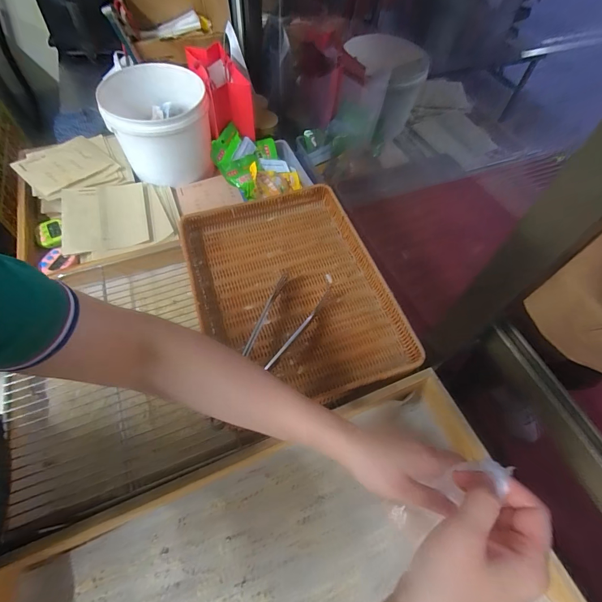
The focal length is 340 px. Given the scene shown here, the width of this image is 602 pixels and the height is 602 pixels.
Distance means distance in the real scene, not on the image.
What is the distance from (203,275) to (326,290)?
0.23m

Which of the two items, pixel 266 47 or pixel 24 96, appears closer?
pixel 266 47

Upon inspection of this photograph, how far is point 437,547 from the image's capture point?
216 mm

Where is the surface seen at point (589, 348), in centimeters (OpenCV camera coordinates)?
(59.5, 9.9, 69.3)

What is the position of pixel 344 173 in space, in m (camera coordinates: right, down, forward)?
(0.103, -0.301, 0.791)

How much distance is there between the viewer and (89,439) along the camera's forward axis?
47.5 cm

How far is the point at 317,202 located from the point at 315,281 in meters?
0.20

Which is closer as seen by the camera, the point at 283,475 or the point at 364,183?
the point at 283,475

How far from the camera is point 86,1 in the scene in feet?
3.40

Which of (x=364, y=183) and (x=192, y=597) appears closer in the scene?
(x=192, y=597)

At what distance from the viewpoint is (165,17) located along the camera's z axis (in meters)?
1.12

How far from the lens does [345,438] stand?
0.33 meters

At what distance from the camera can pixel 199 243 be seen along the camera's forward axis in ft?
2.14

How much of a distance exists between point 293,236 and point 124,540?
547mm

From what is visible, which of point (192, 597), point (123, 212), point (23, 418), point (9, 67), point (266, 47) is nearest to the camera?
point (192, 597)

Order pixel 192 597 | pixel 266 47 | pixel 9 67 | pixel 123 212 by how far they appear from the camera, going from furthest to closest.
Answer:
pixel 9 67, pixel 266 47, pixel 123 212, pixel 192 597

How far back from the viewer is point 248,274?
62.0cm

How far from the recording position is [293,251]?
2.134 feet

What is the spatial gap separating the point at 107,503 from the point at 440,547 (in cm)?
41.6

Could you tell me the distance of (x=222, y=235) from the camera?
26.28 inches

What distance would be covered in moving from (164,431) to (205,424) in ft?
0.19

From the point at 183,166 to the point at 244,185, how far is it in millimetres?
146

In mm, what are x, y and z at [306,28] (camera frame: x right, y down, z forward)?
(16, -744, 915)
